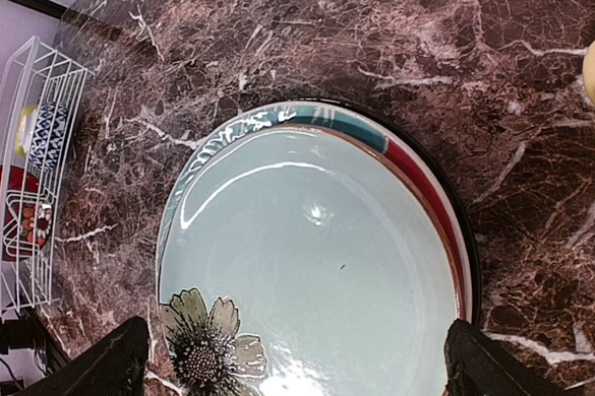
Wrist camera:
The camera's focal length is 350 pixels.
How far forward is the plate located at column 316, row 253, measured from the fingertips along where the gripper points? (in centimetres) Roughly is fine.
8 centimetres
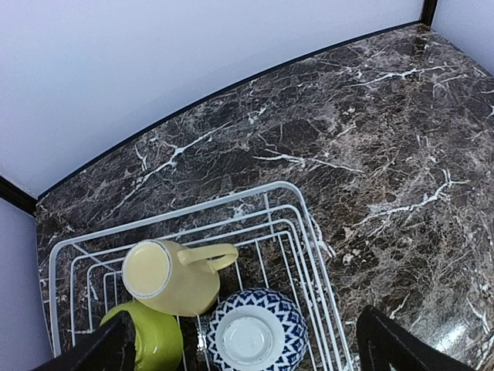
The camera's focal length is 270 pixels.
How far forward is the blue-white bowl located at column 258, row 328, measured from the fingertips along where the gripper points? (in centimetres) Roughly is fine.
9 centimetres
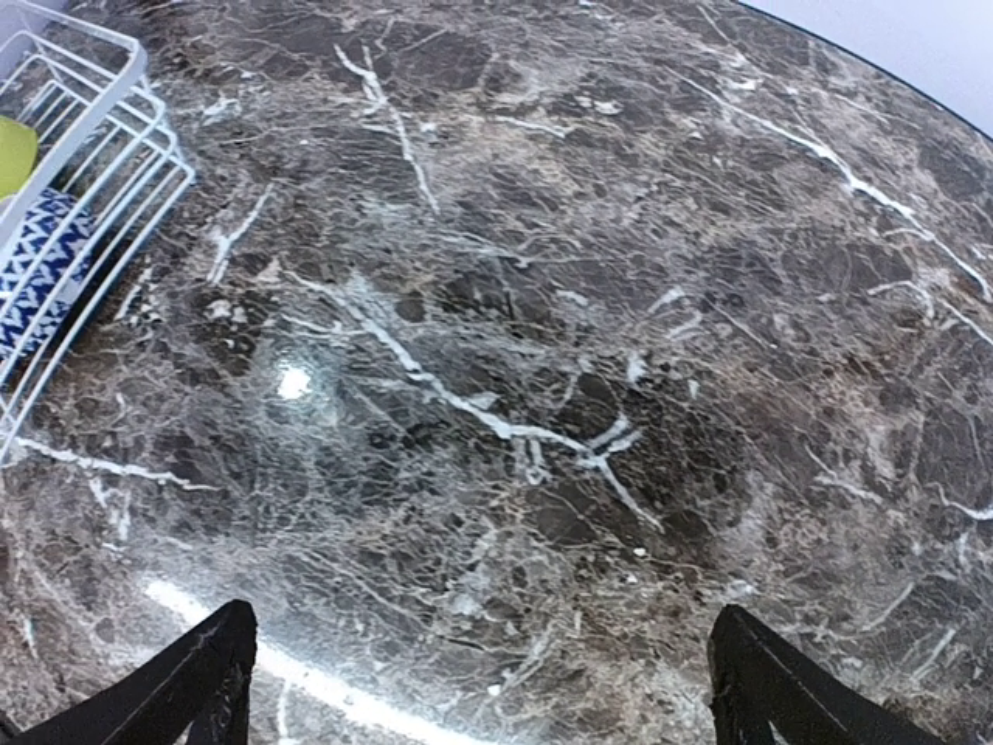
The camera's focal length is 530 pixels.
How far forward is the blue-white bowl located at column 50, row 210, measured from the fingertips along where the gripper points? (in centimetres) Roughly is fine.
19 centimetres
